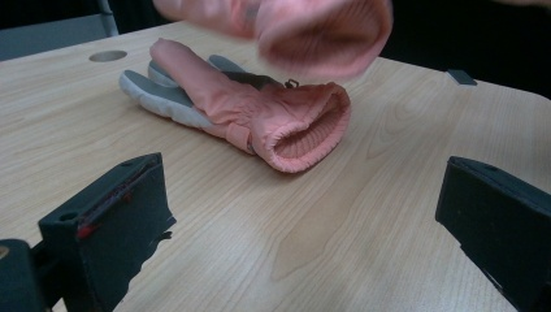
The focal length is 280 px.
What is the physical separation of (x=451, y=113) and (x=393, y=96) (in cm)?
6.1

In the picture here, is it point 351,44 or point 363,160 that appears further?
point 363,160

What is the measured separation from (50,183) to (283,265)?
0.569 ft

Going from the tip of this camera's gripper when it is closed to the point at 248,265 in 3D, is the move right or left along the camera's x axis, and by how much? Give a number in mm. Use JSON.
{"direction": "left", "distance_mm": 24}

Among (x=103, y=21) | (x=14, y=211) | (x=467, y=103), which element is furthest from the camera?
(x=103, y=21)

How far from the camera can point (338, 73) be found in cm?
18.7

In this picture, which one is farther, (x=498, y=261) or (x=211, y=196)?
(x=211, y=196)

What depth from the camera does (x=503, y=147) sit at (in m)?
0.24

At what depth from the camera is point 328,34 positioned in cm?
17.2

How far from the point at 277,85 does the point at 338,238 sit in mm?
133

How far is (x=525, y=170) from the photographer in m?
0.22

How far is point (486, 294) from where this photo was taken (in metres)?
0.14

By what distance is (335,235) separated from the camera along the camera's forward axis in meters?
0.17

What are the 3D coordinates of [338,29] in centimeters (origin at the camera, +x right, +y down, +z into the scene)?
(3.8, -7.7, 17.0)

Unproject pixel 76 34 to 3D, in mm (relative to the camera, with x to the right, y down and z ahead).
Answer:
(-915, -559, 1282)

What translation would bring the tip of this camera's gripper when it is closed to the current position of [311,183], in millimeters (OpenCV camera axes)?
(16, 12, 89)

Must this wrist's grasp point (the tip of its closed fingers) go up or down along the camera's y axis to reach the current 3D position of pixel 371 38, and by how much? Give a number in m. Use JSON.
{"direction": "up", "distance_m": 0.082}

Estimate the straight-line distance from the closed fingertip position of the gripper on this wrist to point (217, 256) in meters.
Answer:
0.08

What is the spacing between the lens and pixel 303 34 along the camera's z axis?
16.8 cm

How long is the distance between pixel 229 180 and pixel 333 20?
0.12 m

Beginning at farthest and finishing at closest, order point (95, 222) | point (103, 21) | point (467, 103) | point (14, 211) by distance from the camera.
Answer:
point (103, 21) > point (467, 103) > point (14, 211) > point (95, 222)

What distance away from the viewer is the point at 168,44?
10.00 inches

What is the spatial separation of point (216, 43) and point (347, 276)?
0.41m

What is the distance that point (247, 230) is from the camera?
0.556ft

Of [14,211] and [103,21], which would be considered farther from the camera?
[103,21]

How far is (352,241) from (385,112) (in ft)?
0.55

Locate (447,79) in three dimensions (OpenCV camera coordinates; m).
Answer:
(0.219, -0.097, 0.356)
